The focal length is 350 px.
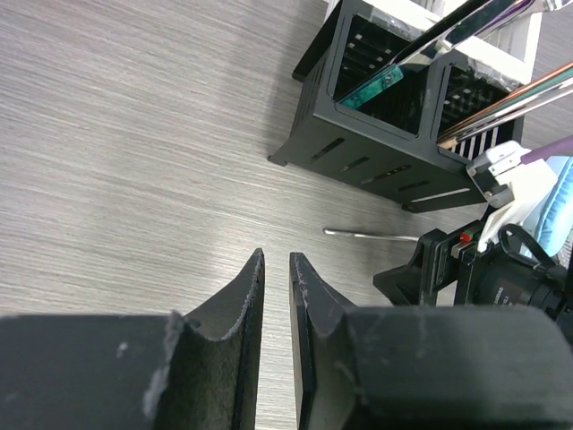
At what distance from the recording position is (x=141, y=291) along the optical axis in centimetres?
31.8

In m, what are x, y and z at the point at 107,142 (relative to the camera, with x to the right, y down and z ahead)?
(-0.166, -0.068, 0.323)

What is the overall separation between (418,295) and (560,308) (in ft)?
0.314

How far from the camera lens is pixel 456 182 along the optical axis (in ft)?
0.966

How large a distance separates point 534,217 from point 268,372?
1.112 ft

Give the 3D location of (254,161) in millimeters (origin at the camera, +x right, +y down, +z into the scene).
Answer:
(-34, -57, 363)

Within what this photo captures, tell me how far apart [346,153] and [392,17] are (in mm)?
111

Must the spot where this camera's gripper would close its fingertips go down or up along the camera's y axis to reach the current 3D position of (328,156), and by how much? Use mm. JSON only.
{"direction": "up", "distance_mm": 72}

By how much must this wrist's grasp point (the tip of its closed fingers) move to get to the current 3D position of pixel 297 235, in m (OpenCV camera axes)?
(0.014, 0.001, 0.220)

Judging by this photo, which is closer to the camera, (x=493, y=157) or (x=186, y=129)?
(x=493, y=157)

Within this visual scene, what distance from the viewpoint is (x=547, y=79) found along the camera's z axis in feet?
0.887

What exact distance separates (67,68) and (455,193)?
37.3 cm

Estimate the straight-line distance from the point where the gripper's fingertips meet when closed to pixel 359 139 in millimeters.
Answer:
149

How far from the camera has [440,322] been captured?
1.34 inches

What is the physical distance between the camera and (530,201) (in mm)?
257

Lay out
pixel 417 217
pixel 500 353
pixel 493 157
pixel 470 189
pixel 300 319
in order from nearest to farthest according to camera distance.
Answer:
1. pixel 500 353
2. pixel 300 319
3. pixel 493 157
4. pixel 470 189
5. pixel 417 217

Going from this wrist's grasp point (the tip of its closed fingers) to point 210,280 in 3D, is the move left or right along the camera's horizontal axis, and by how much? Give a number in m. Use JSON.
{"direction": "left", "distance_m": 0.070}

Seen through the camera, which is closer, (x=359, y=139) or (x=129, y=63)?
(x=359, y=139)

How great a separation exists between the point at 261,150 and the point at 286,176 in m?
0.036

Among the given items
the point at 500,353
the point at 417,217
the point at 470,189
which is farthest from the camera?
the point at 417,217

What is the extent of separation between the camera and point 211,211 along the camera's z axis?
1.132 ft

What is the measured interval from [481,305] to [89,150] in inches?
14.23

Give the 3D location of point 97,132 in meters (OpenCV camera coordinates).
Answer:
(-0.175, -0.078, 0.321)

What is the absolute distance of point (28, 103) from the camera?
0.306 metres

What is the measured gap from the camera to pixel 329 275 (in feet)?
1.232

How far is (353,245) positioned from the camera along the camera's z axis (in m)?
0.388

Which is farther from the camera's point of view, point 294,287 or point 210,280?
point 210,280
